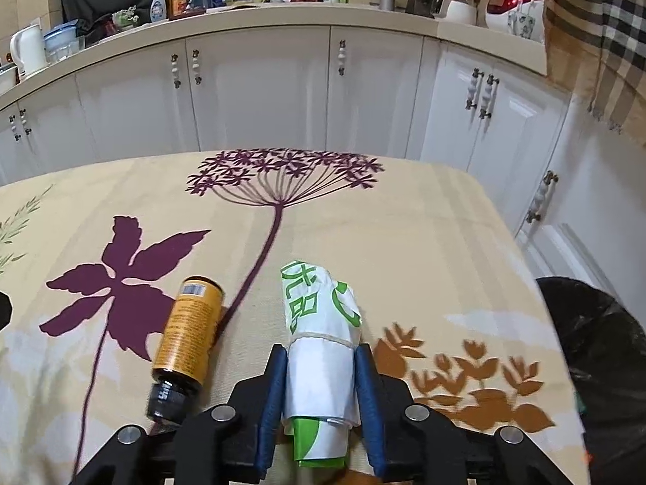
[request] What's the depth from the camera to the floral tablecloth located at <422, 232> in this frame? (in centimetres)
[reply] 20.6 cm
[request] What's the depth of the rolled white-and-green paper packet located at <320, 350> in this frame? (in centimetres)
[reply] 11.1 cm
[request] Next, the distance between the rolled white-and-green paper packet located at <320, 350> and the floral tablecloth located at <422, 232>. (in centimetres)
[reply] 13.0 cm
